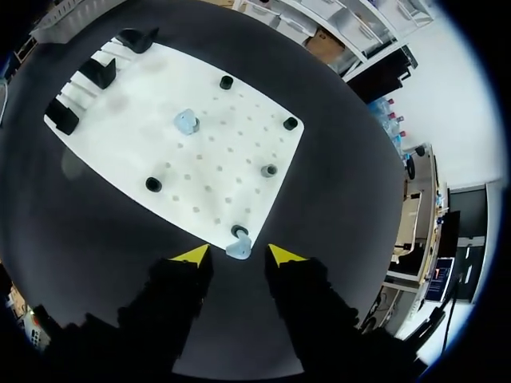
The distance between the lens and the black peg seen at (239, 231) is 13cm.
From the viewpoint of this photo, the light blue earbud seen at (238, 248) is 11cm away.
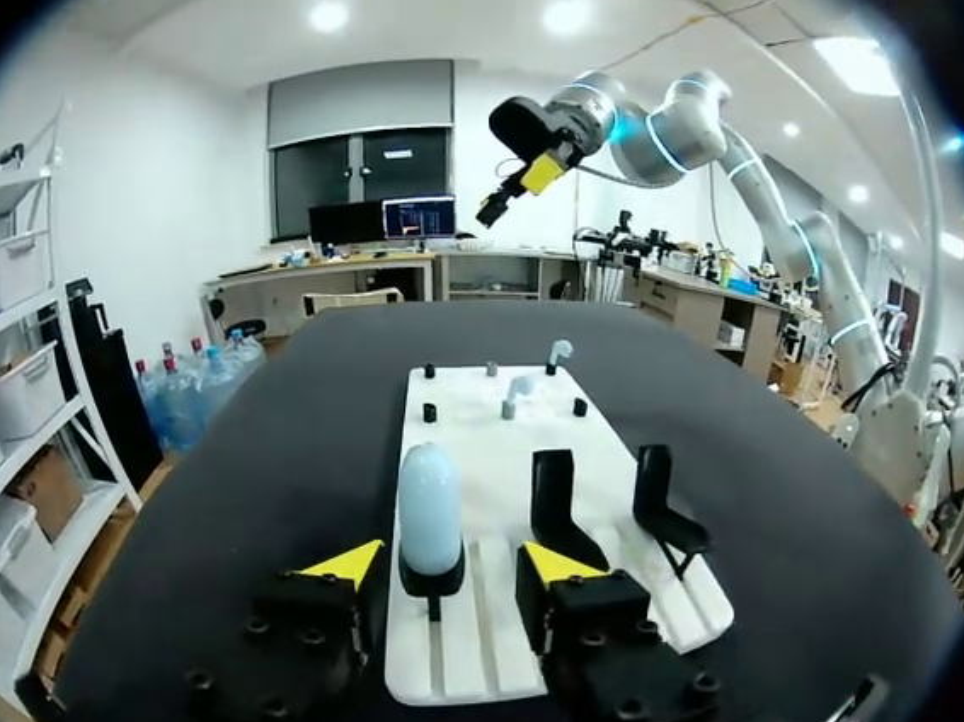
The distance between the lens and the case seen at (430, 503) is 12cm.
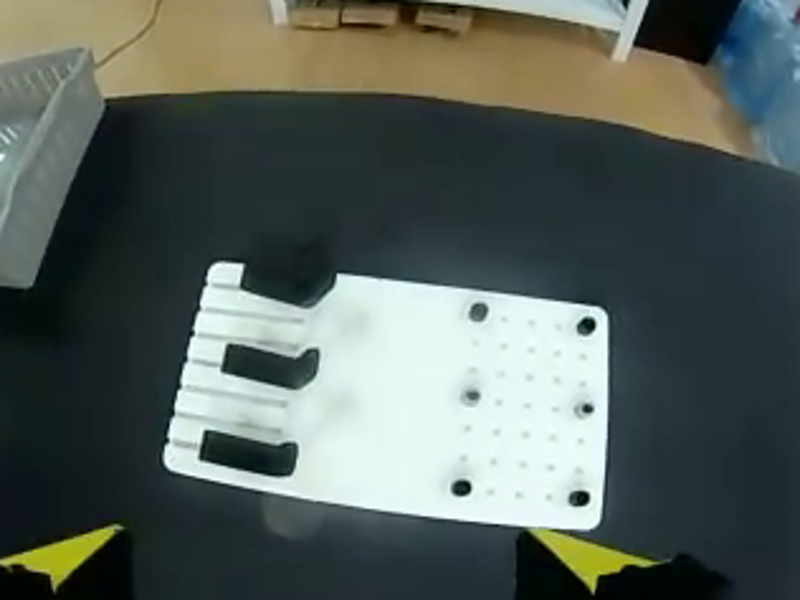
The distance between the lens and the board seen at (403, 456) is 34cm.
